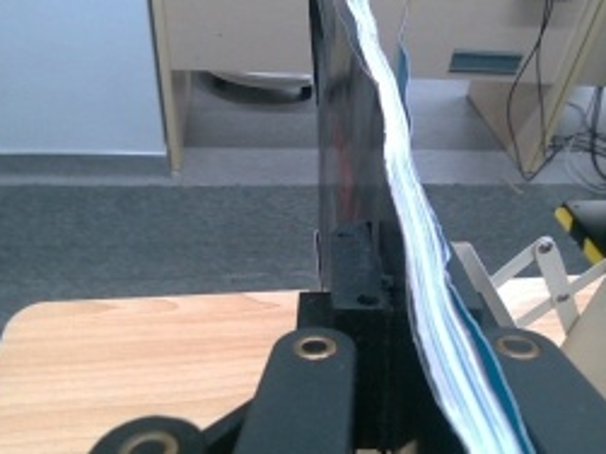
Comparing how far the point at (158, 179) and the point at (491, 105) are from the camera, the farther is the point at (491, 105).
From the look of it, the point at (563, 293) is 0.4 metres from the camera.
The z-distance from the camera to the point at (563, 170) is 1.8 metres.
Seen from the camera, the point at (452, 47) lies at a depth of 1.5 metres.
The point at (179, 319) is at a depth of 0.4 metres.
Measured in 3D, the distance from the point at (491, 105) to the point at (563, 293) is 1.8 metres.
A straight line from the point at (329, 390) to the point at (179, 319) would be 0.4 metres long.
